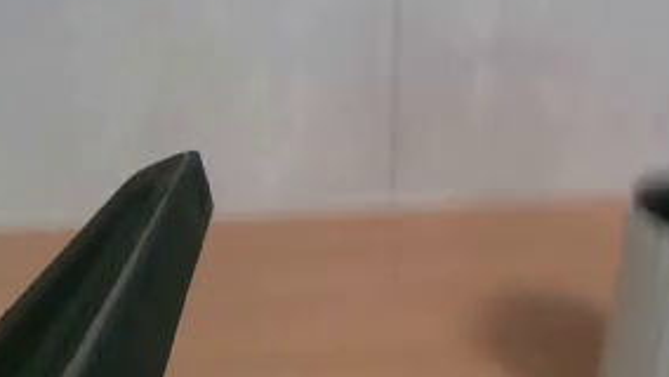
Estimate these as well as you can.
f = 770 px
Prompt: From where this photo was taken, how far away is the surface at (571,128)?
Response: 99 cm

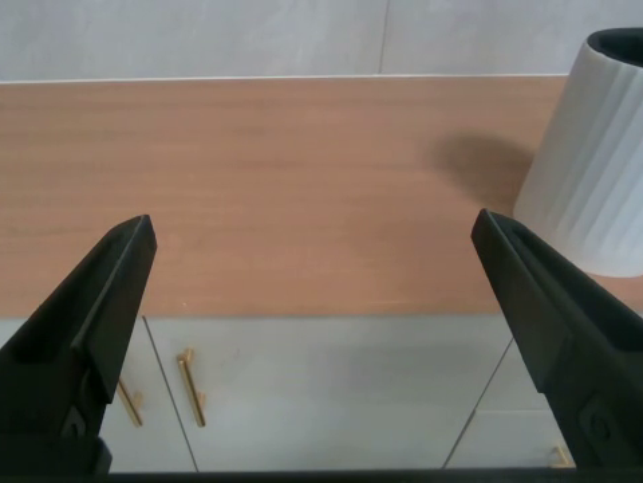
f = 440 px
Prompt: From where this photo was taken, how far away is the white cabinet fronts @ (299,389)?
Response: 52 cm

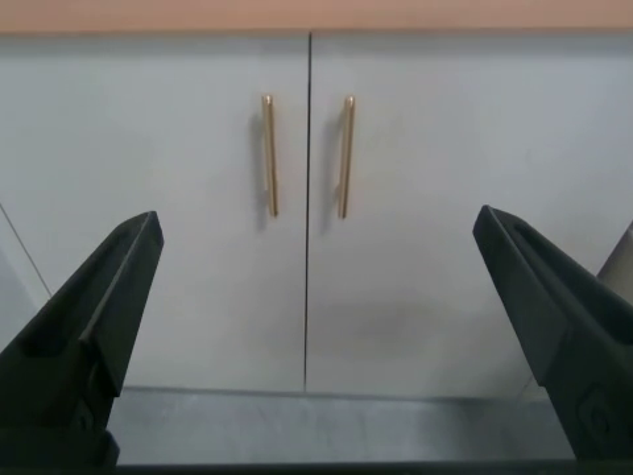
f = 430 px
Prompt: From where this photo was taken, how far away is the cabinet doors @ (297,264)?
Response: 59 cm

